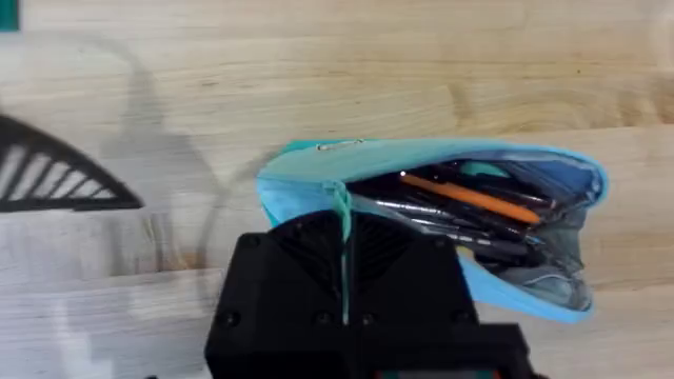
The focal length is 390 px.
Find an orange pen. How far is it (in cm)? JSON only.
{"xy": [470, 198], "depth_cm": 26.7}
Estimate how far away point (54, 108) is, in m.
0.299
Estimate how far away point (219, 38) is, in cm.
31.2
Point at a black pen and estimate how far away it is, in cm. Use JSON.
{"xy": [442, 215], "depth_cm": 26.9}
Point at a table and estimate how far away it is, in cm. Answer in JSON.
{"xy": [315, 73], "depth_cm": 31.6}
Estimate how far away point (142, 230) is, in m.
0.297
